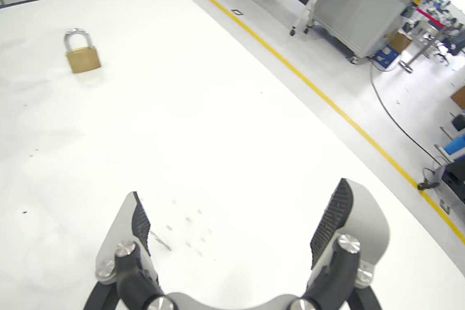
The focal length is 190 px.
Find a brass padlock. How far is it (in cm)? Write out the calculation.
Location: (80, 57)
Edges: (65, 54), (94, 46)
Size in pixels = √((94 - 65)² + (54 - 46)²) = 30 px
Real size ≈ 4.4 cm
Distance from the camera = focal length × real size / size in pixels = 190 × 4.4 / 30 = 27.9 cm
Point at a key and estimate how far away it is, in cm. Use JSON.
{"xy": [161, 242], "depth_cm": 22.5}
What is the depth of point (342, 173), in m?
0.348
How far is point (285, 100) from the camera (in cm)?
39.5
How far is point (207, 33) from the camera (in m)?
0.432
